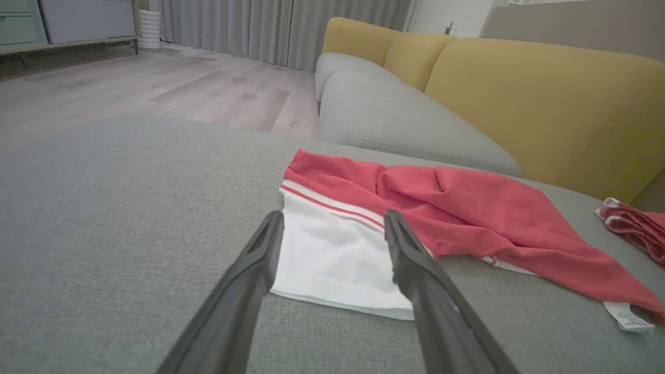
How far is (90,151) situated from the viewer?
11.05 inches

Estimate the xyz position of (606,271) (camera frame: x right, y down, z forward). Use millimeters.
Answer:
(274, 74, 238)

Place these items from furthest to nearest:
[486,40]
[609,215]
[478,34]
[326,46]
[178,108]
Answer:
1. [326,46]
2. [478,34]
3. [178,108]
4. [486,40]
5. [609,215]

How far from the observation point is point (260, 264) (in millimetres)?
79

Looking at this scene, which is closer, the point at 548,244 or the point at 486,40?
the point at 548,244

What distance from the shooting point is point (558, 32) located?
105.1cm

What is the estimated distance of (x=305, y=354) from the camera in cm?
15.2

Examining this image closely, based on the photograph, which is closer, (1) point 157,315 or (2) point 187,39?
(1) point 157,315

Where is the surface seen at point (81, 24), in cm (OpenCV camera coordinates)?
(-174.6, -120.9, 163.7)

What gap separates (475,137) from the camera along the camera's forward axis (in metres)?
0.76

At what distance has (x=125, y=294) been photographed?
158 mm

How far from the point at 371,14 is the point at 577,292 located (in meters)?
3.74

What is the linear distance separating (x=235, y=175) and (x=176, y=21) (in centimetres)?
401.6

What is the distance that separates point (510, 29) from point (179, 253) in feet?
6.12

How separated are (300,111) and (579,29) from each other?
1.49m

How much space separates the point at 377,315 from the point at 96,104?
1738 millimetres

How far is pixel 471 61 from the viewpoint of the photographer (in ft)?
3.74

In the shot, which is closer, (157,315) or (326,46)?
(157,315)

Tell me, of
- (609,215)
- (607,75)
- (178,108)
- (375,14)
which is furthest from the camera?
(375,14)

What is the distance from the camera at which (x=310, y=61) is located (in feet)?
11.04

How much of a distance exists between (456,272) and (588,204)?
1.459 feet

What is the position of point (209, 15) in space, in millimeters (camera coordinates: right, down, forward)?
(-1535, -2272, 3066)

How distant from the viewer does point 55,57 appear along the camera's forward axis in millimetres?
1756
